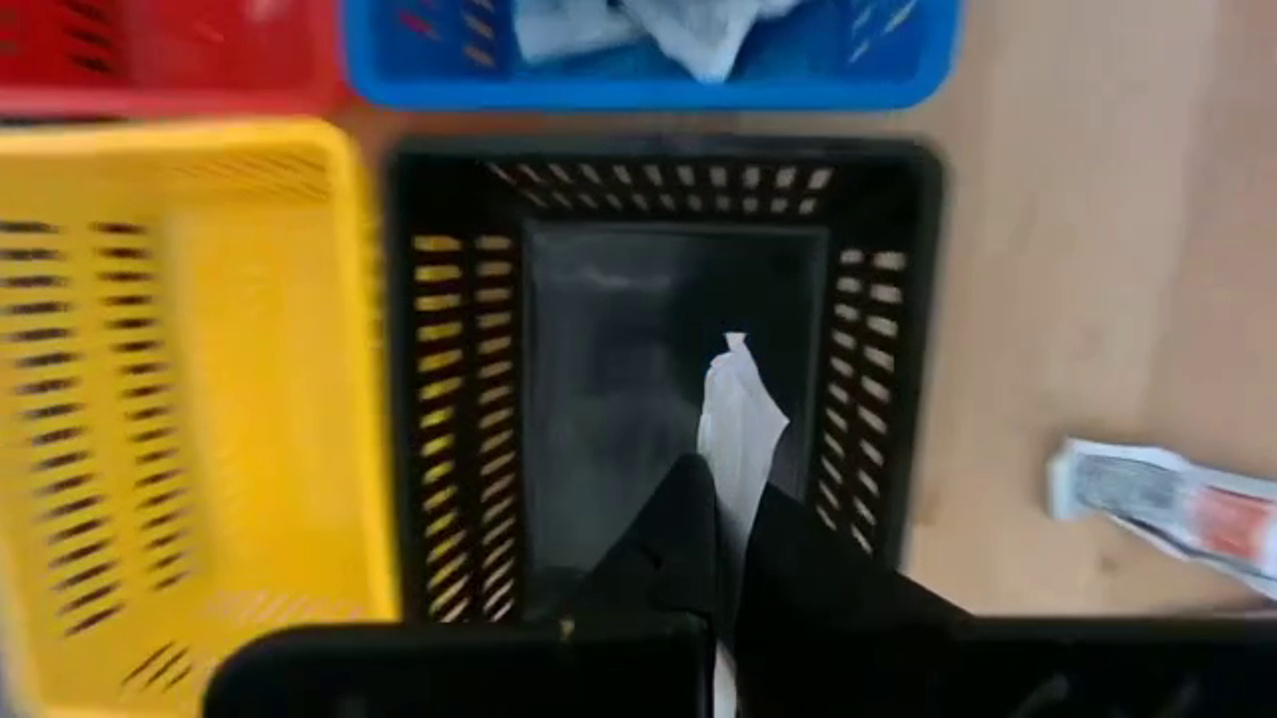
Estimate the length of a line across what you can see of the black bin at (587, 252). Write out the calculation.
Actual size: about 11.2 cm
Edge pixels: (390, 379), (920, 379)
Size in the image = 920 - 390 = 530 px
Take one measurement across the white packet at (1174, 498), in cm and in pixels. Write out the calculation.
Actual size: about 2.4 cm
Edge pixels: (1157, 545), (1189, 461)
Size in the image = sqrt((1189 - 1157)^2 + (545 - 461)^2) = 90 px
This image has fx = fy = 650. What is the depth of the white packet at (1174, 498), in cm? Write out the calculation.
Distance = focal length * actual size / size in the image = 650 * 2.4 / 90 = 17.3 cm
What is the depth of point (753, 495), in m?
0.088
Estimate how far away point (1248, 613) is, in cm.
17.2
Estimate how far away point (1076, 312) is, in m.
0.168
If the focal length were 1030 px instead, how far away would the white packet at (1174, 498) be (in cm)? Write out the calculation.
Distance = focal length * actual size / size in the image = 1030 * 2.4 / 90 = 27.5 cm
